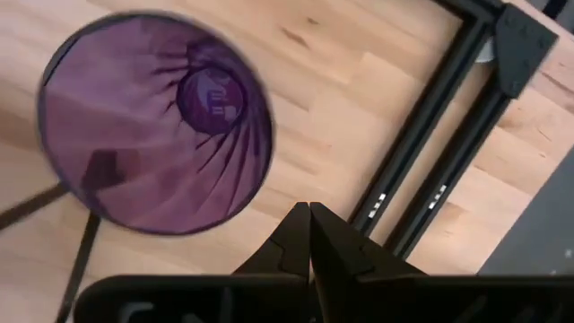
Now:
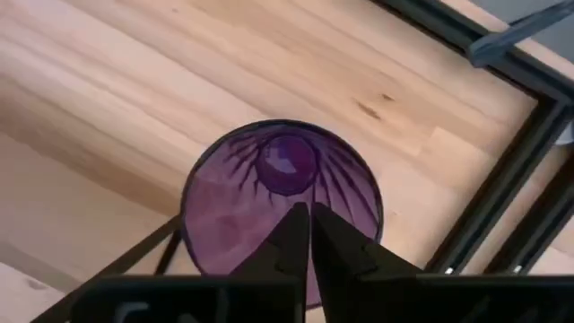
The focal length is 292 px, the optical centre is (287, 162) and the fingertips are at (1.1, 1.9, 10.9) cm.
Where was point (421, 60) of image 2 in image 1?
out of view
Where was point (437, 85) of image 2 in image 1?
[363, 6]
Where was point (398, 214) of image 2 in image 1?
[332, 147]
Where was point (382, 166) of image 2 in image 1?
[313, 98]
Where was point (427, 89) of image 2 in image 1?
[353, 10]
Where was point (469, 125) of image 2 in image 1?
[396, 47]
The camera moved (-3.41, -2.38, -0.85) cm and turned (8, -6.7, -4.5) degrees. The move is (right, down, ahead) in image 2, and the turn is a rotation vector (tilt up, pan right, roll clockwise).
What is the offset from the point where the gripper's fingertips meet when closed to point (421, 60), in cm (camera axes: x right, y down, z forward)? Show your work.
In image 1: out of view, so can't triangulate
Depth ≈ 27.5 cm
Right of the camera ≈ 12.8 cm
Down from the camera ≈ -9.8 cm
From the fingertips = (right, down, depth) - fingertips = (12.8, -9.8, 27.5) - (1.1, 1.9, 10.9) = (11.7, -11.7, 16.6) cm
Between the fingers? no
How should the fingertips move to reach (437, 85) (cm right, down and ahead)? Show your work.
In image 1: (363, 6)
Lens distortion: small
Corrected for the turn = (363, 6) rotated by (-8, 6.7, 4.5) degrees = (405, 58)
Shift in x = 405 - 437 = -32 px
Pixels from centre = 405 - 287 = 118 px
Depth = (focal length · move right - pixels from centre · move ahead) / shift = (292 · (-3.41) - 118 · (-0.85)) / (-32) = (-995.72 - (-100.3)) / (-32) = -895.42 / (-32) = 28.0 cm
Right of the camera ≈ 14.6 cm
Down from the camera ≈ -7.5 cm
From the fingertips = (right, down, depth) - fingertips = (14.6, -7.5, 28.0) - (1.1, 1.9, 10.9) = (13.5, -9.4, 17.1) cm
Between the fingers? no
